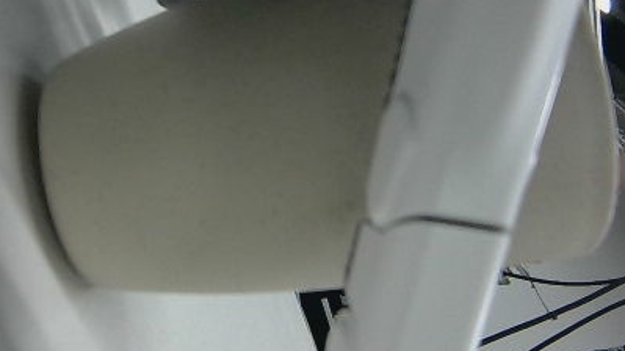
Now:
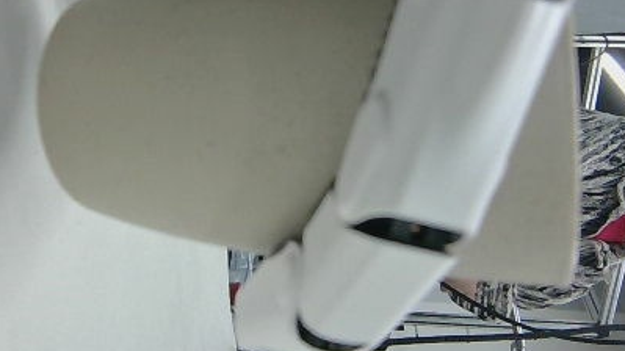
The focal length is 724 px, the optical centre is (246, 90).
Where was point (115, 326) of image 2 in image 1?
out of view
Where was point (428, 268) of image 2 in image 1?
on the gripper
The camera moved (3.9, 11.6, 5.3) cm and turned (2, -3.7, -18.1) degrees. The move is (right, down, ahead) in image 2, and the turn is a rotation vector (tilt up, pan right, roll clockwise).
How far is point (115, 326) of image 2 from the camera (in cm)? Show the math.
Match in image 1: out of view, so can't triangulate
Depth ≈ 30.9 cm
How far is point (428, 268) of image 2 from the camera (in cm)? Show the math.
Match in image 1: it moves with the camera, so can't triangulate
Depth ≈ 8.9 cm
